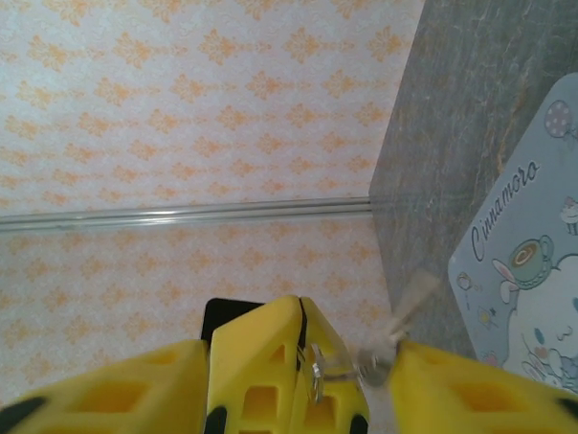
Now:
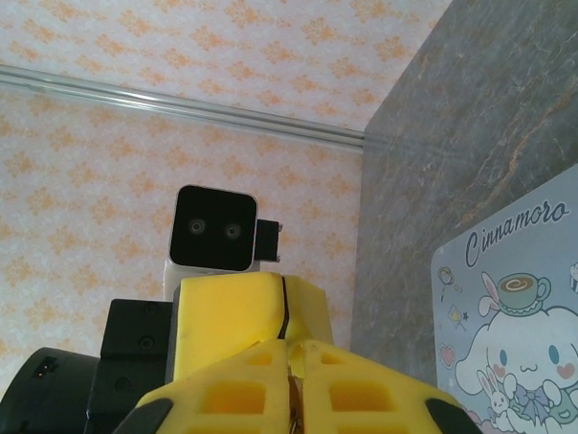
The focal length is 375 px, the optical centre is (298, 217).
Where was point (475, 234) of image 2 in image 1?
[475, 228]
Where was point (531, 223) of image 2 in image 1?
[515, 192]
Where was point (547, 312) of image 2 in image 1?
[558, 267]
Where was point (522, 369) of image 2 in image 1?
[560, 338]
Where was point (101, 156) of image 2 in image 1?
[129, 275]
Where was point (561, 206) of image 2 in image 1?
[532, 165]
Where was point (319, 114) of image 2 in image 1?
[322, 190]
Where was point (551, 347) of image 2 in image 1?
[574, 300]
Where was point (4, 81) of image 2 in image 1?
[39, 228]
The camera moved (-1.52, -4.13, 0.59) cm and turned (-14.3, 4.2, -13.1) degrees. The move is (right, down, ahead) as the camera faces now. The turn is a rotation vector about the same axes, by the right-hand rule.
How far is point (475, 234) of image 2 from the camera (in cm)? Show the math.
Same point in image 1: (475, 228)
Lens distortion: small
Without the rotation = (475, 228) rotated by (14.3, -4.2, 13.1) degrees = (448, 172)
Disparity in y = 172 − 234 = -62 px
Pixels from centre = 172 − 217 = -45 px
Depth = (focal length × move down − pixels from centre × move ahead) ÷ disparity = (375 × (-4.13) − (-45) × 0.59) ÷ (-62) = (-1548.75 − (-26.55)) ÷ (-62) = -1522.2 ÷ (-62) = 24.6 cm
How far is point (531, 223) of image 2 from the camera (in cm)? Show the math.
Same point in image 1: (515, 192)
Lens distortion: small
Without the rotation = (515, 192) rotated by (14.3, -4.2, 13.1) degrees = (497, 146)
Disparity in y = 146 − 223 = -77 px
Pixels from centre = 146 − 217 = -71 px
Depth = (focal length × move down − pixels from centre × move ahead) ÷ disparity = (375 × (-4.13) − (-71) × 0.59) ÷ (-77) = (-1548.75 − (-41.89)) ÷ (-77) = -1506.86 ÷ (-77) = 19.6 cm
